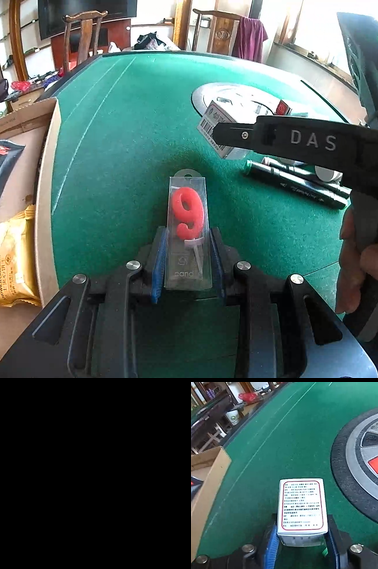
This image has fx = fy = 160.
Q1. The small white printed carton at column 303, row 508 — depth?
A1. 10.9 cm, roughly.

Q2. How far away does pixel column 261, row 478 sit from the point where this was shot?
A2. 23.9 cm, roughly.

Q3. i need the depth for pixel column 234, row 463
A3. 31.2 cm, roughly.

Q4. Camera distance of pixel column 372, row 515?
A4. Pixel column 372, row 515 sits about 12.9 cm away.

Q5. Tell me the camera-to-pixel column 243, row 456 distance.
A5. Approximately 31.2 cm.

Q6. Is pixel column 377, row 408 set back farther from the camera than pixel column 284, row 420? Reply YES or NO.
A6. NO

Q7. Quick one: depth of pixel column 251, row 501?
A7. I'd estimate 21.6 cm.

